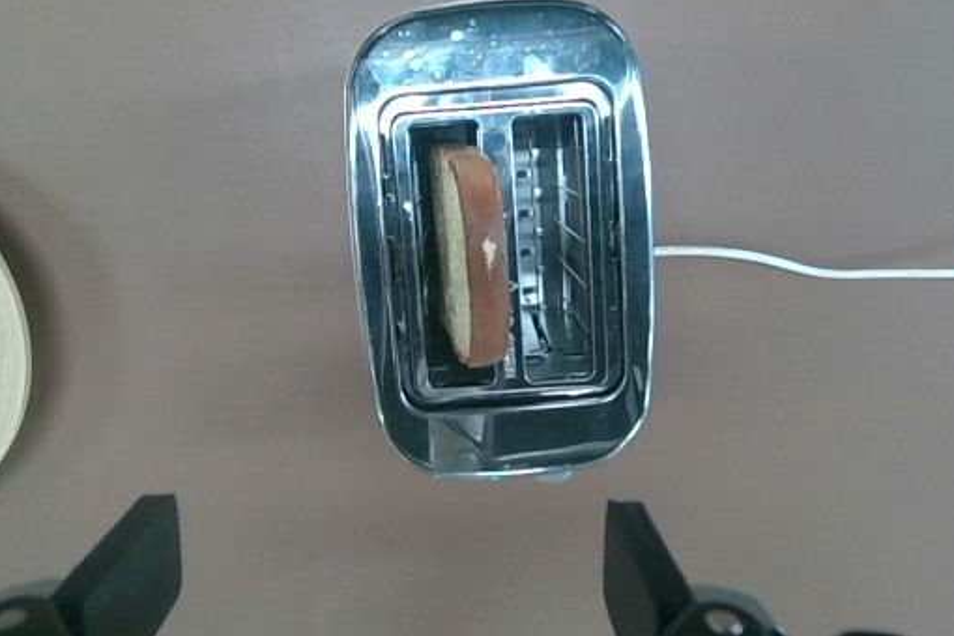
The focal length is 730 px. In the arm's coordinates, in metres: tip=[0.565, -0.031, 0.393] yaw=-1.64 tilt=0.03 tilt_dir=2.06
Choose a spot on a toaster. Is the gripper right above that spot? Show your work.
Toaster: at (498, 60)
Spot straight below the gripper: (434, 309)
Offset right in the picture ≈ 0.034 m
Offset up in the picture ≈ 0.128 m
Picture right, in the arm's axes = (cos(yaw), sin(yaw)) = (cos(-1.64), sin(-1.64)) = (-0.069, -0.998)
Picture up, in the arm's axes = (-sin(yaw), cos(yaw)) = (0.998, -0.069)
Move = offset right × picture right + offset up × picture up = 0.034 × (-0.069, -0.998) + 0.128 × (0.998, -0.069) = (0.125, -0.043) m
Target = tip + move = (0.565, -0.031) + (0.125, -0.043) = (0.690, -0.074) m
Length of the move = √(0.125² + (-0.043)²) = 0.132 m
Lined up (within 0.02 m)? 0.132 ≥ 0.02, so no
